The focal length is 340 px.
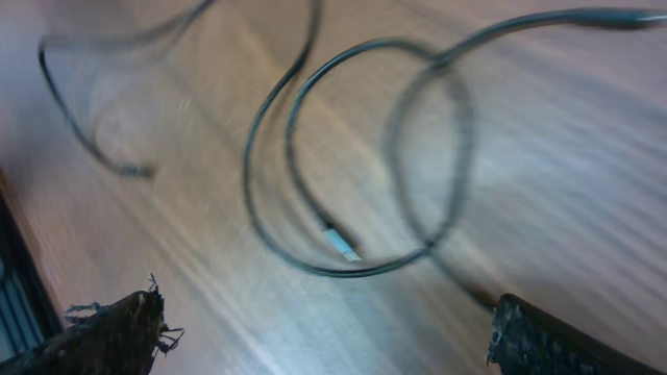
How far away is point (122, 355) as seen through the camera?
79 mm

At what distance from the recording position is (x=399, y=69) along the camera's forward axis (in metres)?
0.226

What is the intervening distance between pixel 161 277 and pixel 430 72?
28.4cm

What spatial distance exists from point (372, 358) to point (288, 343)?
0.065m

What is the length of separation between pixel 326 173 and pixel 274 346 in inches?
5.34

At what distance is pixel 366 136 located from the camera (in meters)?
0.233

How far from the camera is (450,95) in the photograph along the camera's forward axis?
0.211 metres

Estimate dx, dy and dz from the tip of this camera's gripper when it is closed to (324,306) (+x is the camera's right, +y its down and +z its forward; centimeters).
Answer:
(-0.4, 5.1, 14.3)

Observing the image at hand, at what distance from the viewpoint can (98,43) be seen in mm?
369

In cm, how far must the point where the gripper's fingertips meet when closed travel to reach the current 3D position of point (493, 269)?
13.9

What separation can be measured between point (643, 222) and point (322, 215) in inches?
7.06

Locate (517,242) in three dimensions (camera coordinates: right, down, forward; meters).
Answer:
(0.106, 0.032, 0.191)

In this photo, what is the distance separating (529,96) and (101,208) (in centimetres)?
39.3

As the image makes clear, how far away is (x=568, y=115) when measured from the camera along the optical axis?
18.5cm

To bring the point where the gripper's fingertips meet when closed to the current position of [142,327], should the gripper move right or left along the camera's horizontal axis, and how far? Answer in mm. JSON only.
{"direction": "left", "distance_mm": 47}

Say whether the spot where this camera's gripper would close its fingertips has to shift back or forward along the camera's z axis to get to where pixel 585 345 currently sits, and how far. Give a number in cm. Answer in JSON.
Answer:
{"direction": "back", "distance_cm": 3.0}

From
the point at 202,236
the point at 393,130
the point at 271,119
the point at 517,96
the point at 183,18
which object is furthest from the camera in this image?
the point at 183,18

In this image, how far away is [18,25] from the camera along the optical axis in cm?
44.5

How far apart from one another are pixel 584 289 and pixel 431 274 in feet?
0.256

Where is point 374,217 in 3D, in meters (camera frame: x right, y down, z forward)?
(0.030, 0.021, 0.227)

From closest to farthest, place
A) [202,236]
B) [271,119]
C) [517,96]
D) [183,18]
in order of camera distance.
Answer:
[517,96] < [271,119] < [202,236] < [183,18]

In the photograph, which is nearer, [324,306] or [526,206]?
[526,206]

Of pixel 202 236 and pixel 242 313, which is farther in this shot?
pixel 202 236

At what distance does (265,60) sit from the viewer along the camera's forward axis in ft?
0.896

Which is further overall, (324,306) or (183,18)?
(183,18)

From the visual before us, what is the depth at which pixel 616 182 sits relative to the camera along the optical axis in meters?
0.174

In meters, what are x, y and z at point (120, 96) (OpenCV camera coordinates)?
(-0.218, -0.093, 0.348)
